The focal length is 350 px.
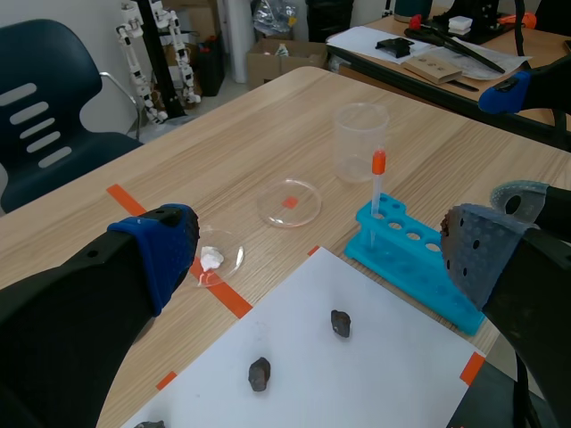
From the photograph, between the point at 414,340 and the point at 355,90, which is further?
the point at 355,90

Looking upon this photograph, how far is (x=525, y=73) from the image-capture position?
0.248 m

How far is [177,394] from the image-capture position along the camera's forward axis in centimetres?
32.6

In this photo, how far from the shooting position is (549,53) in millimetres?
830

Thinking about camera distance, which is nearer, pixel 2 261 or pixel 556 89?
pixel 556 89

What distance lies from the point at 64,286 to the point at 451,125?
675mm

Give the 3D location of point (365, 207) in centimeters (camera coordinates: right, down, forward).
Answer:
(8.4, -1.4, 38.5)

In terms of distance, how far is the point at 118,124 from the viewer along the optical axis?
73.05 inches

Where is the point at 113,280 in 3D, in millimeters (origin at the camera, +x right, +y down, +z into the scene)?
(-40, 14, 80)

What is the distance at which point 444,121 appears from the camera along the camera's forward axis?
2.074 ft

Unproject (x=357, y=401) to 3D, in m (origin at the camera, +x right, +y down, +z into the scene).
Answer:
(0.062, 0.165, 0.316)

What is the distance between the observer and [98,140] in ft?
3.803

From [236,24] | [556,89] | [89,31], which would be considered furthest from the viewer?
[236,24]

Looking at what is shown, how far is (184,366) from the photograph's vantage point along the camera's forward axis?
0.346 m

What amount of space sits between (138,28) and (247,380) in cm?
184.9

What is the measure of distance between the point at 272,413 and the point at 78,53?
1099 mm

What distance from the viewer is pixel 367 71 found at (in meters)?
0.859

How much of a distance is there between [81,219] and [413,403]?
1.561 ft

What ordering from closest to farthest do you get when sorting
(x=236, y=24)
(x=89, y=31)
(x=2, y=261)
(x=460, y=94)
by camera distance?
(x=2, y=261)
(x=460, y=94)
(x=89, y=31)
(x=236, y=24)

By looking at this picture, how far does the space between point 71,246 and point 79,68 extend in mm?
784

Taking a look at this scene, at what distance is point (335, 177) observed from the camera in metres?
0.535

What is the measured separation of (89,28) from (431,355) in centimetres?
183.6

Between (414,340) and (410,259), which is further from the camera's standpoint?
(410,259)
